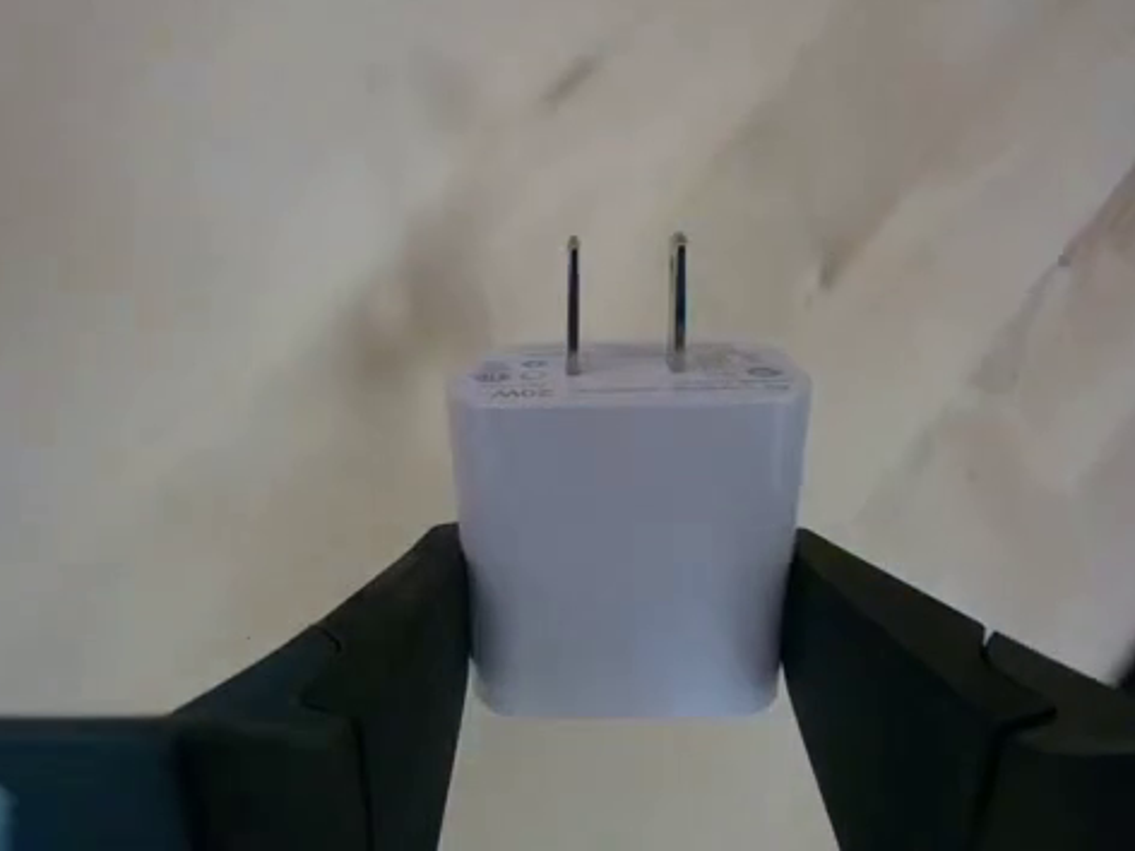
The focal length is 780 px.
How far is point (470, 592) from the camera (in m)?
0.094
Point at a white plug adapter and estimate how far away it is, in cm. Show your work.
Pixel: (628, 527)
Endpoints: (455, 478), (801, 478)
Size in pixels = 801 - 455 = 346 px
Actual size: about 4.0 cm
Depth = focal length * actual size / size in pixels = 780 * 4.0 / 346 = 9.0 cm
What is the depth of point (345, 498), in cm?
19.6
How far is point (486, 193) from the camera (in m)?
0.208
